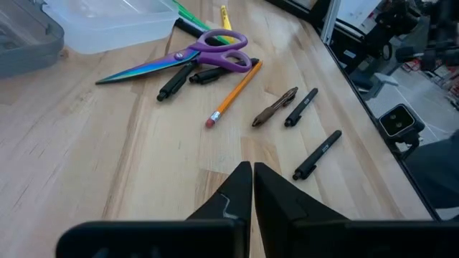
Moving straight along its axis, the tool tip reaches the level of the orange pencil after 16.3 cm.
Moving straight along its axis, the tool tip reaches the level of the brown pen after 21.6 cm.
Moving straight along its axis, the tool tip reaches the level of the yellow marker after 35.6 cm.
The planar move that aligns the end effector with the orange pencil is 1.0 cm to the left and 0.2 cm up.
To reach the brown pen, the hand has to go right.
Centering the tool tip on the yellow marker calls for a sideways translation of 2.2 cm to the left.
